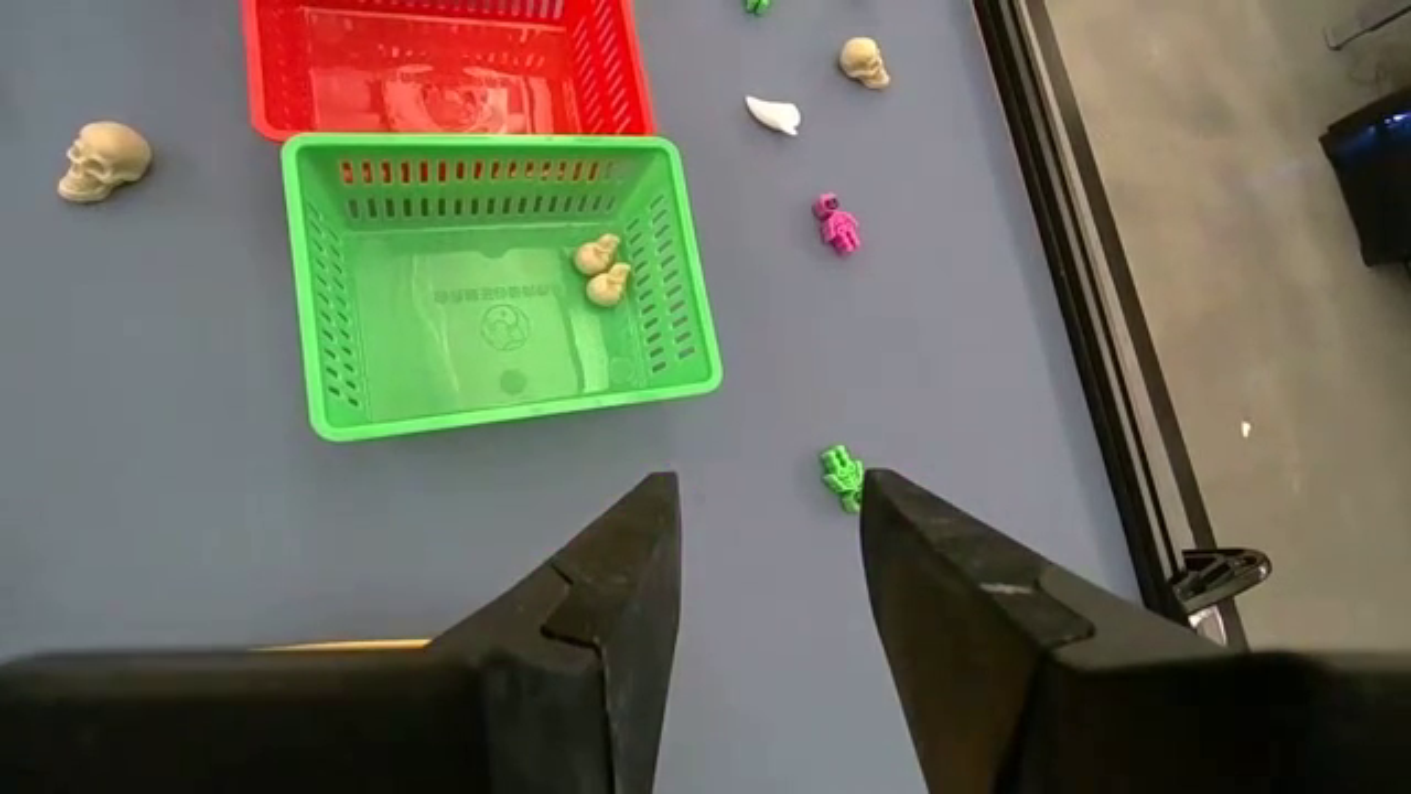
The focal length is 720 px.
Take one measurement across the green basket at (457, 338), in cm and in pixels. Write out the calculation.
Actual size: about 15.0 cm
Opposite edges: (298, 291), (695, 248)
Size in the image = sqrt((695 - 298)^2 + (291 - 248)^2) = 399 px
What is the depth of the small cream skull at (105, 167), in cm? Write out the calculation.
Actual size: about 3.1 cm
Opposite edges: (94, 201), (120, 124)
Size in the image = sqrt((120 - 94)^2 + (201 - 124)^2) = 81 px
Depth = focal length * actual size / size in the image = 720 * 3.1 / 81 = 27.6 cm
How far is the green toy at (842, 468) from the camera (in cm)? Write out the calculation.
Actual size: about 3.2 cm
Opposite edges: (842, 446), (842, 508)
Size in the image = 508 - 446 = 62 px
Depth = focal length * actual size / size in the image = 720 * 3.2 / 62 = 37.2 cm
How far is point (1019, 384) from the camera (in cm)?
42.9
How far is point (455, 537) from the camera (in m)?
0.298
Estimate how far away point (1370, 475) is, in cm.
205.7
